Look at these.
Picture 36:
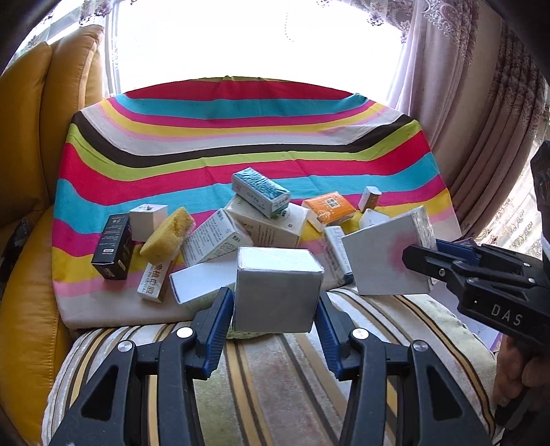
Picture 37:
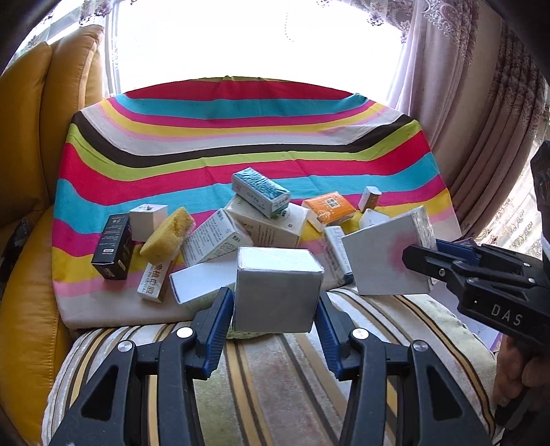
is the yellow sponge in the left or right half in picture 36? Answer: left
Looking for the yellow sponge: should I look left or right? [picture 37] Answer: left
